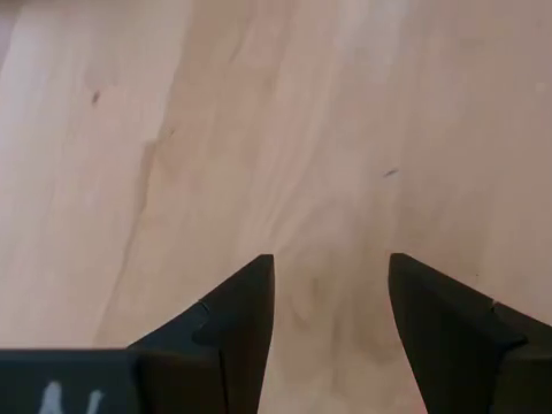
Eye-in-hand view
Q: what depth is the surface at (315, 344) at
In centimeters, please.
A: I'd say 14.3 cm.
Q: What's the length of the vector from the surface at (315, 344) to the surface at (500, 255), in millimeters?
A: They're about 78 mm apart.
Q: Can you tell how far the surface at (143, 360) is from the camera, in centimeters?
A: Approximately 3.8 cm.
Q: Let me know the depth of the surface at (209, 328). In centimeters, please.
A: Somewhere near 6.4 cm.
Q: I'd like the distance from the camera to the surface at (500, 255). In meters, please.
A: The depth is 0.134 m.
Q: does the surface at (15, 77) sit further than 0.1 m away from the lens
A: Yes
